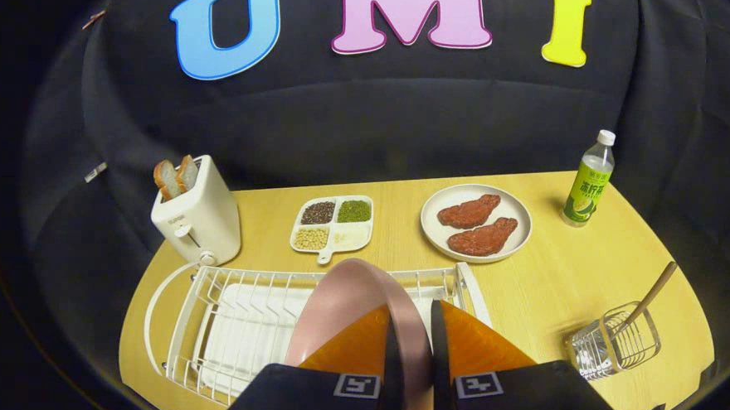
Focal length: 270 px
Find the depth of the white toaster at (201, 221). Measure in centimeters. 39.7
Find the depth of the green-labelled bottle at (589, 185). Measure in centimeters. 34.3
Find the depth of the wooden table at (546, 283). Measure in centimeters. 33.3
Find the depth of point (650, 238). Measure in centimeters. 31.6
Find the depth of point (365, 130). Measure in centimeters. 60.9
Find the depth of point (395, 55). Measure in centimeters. 48.9
